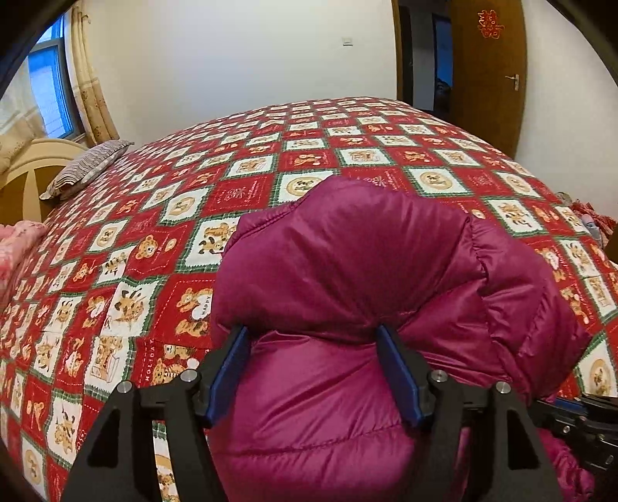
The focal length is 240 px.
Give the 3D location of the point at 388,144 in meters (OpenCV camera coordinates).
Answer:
(0.144, -0.226, 0.388)

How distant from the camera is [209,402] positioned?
0.061 m

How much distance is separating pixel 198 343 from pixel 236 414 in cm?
9.1

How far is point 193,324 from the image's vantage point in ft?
0.544

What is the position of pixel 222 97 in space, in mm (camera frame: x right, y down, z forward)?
(-685, -1290, 1403)

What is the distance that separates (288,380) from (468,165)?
0.422m

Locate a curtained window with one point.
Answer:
(50, 89)

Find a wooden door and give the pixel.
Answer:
[487,77]

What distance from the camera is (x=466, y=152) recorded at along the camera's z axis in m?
0.358

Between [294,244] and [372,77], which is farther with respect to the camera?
[372,77]

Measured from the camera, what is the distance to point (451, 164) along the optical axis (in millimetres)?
318

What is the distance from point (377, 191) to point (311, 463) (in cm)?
11.9

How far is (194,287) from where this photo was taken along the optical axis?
193mm

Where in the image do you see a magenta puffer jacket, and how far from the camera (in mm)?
(348, 278), 105 mm

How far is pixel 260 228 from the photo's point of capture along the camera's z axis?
11.7 cm

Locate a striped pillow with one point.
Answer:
[85,168]

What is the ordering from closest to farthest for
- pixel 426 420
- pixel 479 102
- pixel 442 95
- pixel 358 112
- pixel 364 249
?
1. pixel 426 420
2. pixel 364 249
3. pixel 358 112
4. pixel 479 102
5. pixel 442 95

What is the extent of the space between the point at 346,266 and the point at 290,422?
2.76 inches

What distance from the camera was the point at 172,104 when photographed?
1.320m

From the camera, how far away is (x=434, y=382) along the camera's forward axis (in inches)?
2.55

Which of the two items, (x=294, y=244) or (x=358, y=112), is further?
(x=358, y=112)
